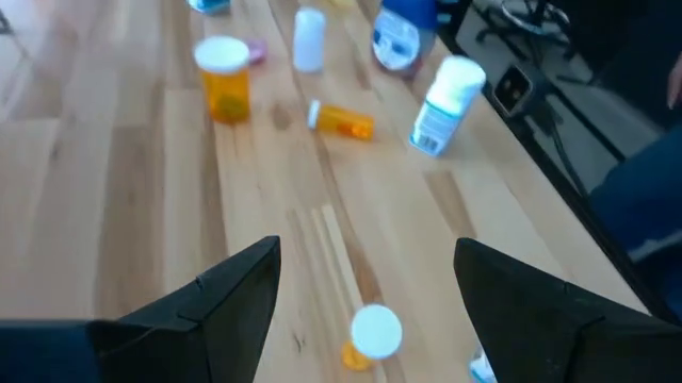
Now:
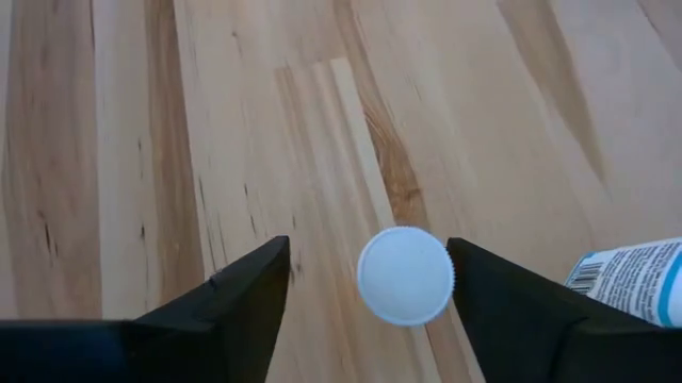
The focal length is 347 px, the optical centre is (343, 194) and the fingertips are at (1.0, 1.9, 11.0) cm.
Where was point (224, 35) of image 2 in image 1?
[251, 186]
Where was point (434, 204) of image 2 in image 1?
[389, 302]
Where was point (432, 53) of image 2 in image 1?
[385, 205]
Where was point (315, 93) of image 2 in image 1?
[312, 227]
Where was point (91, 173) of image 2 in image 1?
[158, 280]
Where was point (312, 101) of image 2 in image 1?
[310, 232]
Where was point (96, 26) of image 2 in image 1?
[166, 178]
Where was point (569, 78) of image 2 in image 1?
[469, 224]
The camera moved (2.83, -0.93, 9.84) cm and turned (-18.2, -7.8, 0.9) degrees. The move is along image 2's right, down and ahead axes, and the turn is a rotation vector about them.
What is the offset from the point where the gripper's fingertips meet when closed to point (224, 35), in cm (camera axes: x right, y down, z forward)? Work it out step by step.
Match in image 1: (251, 186)
Lens distortion: small
Without the rotation = (251, 186) rotated by (18.2, 7.8, -0.9) degrees = (296, 74)
Shift in x = 296 - 224 = 72 px
Pixels from centre = 296 - 343 = -47 px
Depth = (focal length · move right - pixels from centre · move ahead) / shift = (347 · 2.83 - (-47) · 9.84) / 72 = (982.01 - (-462.48)) / 72 = 1444.49 / 72 = 20.1 cm
Right of the camera = (x - centre x) · depth / focal length = (224 - 343) · 20.1 / 347 = -6.9 cm
Down from the camera = (y - centre y) · depth / focal length = (35 - 194) · 20.1 / 347 = -9.2 cm
From the fingertips = (right, down, depth) - fingertips = (-6.9, -9.2, 20.1) - (1.0, 1.9, 11.0) = (-7.9, -11.1, 9.1) cm
Between the fingers? no
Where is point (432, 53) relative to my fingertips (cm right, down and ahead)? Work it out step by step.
Match in image 1: (385, 205)
Lens distortion: small
Without the rotation = (385, 205) rotated by (18.2, 7.8, -0.9) degrees = (437, 89)
Shift in y = 89 - 53 = 36 px
Pixels from centre = 89 - 194 = -105 px
Depth = (focal length · move down - pixels from centre · move ahead) / shift = (347 · (-0.93) - (-105) · 9.84) / 36 = (-322.71 - (-1033.2)) / 36 = 710.49 / 36 = 19.7 cm
Right of the camera = (x - centre x) · depth / focal length = (432 - 343) · 19.7 / 347 = 5.1 cm
Down from the camera = (y - centre y) · depth / focal length = (53 - 194) · 19.7 / 347 = -8.0 cm
From the fingertips = (right, down, depth) - fingertips = (5.1, -8.0, 19.7) - (1.0, 1.9, 11.0) = (4.1, -9.9, 8.7) cm
Between the fingers? no
